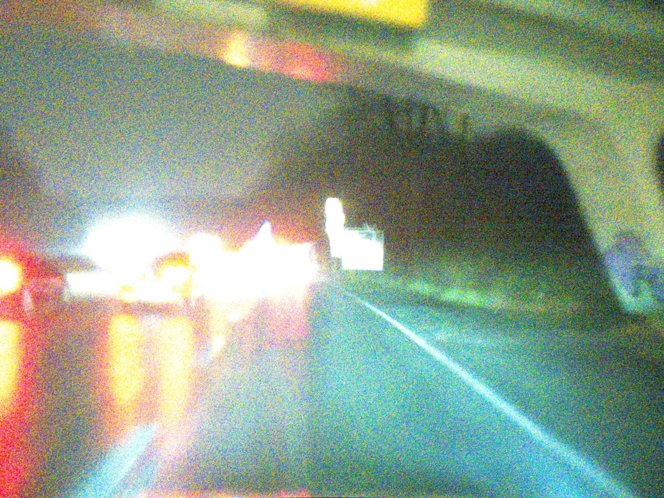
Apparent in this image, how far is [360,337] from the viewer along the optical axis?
453 inches

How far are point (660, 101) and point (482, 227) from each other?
9.19m

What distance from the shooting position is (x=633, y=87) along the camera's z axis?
1657 centimetres

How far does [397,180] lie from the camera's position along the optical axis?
2404 inches

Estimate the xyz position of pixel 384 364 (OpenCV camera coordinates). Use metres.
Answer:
(0.70, 1.47, 8.97)

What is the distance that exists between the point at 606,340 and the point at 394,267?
24.6 metres

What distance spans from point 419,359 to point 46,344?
5.91 m

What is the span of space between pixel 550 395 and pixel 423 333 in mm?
4759

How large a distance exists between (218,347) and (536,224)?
17.5 meters

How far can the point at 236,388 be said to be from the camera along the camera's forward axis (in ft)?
24.1

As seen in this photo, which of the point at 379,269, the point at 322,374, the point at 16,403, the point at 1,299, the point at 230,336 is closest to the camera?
the point at 16,403

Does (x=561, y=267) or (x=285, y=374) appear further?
(x=561, y=267)

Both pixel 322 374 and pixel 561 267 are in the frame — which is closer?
pixel 322 374

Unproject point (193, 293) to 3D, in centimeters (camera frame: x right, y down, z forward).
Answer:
(-335, 102, 1617)

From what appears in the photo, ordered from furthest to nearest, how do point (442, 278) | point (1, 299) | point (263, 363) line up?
point (442, 278)
point (1, 299)
point (263, 363)

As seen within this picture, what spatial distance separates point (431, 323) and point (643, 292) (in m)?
8.06

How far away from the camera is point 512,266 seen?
23.0 m

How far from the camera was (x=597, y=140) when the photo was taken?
16.5m

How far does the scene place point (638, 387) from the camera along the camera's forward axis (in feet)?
27.1

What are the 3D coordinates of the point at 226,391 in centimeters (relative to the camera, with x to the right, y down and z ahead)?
(-113, 145, 718)

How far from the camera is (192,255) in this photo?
63.4 meters

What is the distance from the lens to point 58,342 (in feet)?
36.2

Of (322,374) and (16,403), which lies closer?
(16,403)
